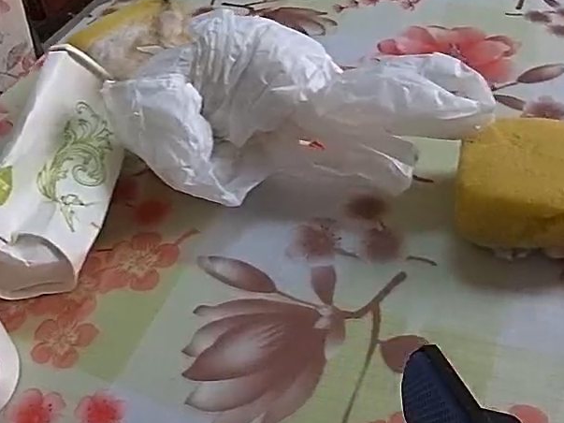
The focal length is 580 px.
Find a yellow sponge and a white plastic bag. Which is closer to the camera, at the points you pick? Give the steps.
Yellow sponge: at (538, 184), depth ≈ 16.2 cm
White plastic bag: at (231, 109), depth ≈ 21.0 cm
Comparison: 16.2 < 21.0
Answer: yellow sponge
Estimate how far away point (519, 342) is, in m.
0.159
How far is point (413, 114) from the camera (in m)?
0.182
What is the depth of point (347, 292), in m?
0.190
